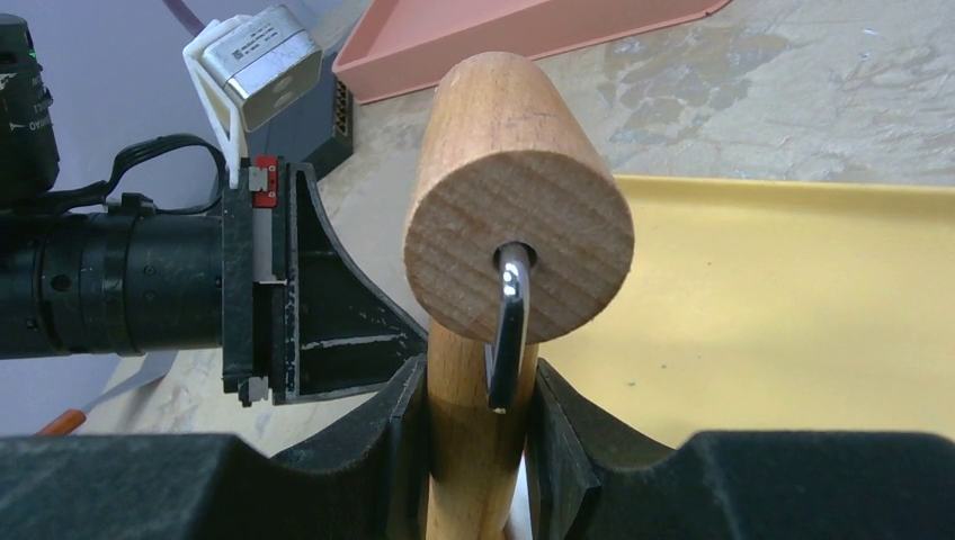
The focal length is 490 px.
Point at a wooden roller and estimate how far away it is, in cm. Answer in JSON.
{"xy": [515, 180], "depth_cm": 6.6}
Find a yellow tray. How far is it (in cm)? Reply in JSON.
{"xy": [774, 326], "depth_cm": 17.6}
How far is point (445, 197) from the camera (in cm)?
6.7
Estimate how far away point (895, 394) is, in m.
0.149
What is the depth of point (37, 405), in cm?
51.8
